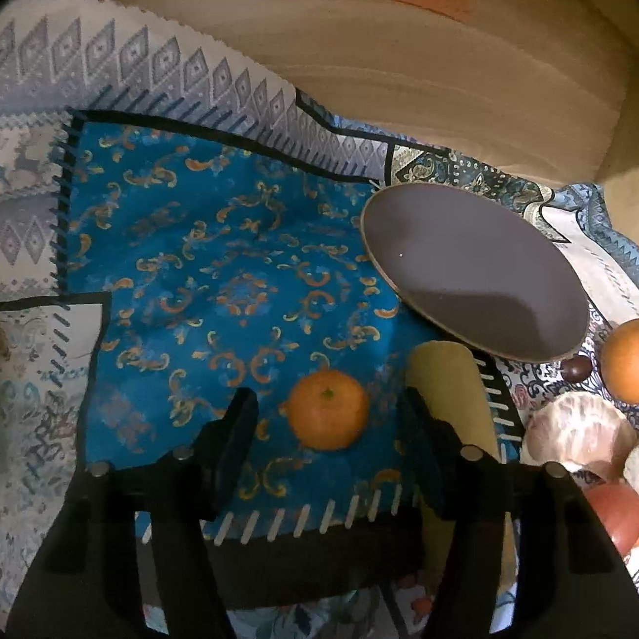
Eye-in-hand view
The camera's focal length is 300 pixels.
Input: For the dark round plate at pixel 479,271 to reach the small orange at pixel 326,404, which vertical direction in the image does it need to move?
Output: down
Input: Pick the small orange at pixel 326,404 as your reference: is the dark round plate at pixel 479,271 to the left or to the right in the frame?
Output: right
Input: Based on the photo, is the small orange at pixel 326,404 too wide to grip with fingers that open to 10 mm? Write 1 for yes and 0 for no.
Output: 1
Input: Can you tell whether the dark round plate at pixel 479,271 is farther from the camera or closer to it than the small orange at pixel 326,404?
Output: farther
